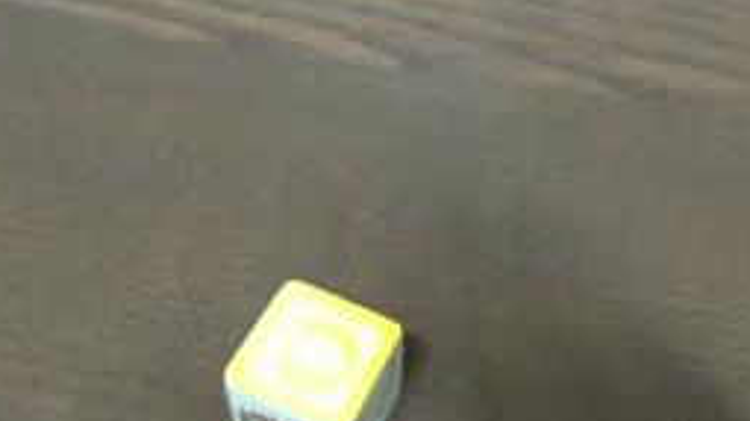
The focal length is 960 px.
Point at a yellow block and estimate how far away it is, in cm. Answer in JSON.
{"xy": [313, 357], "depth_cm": 20.7}
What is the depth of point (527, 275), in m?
0.265
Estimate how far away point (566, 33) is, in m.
0.333
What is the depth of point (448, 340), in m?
0.250
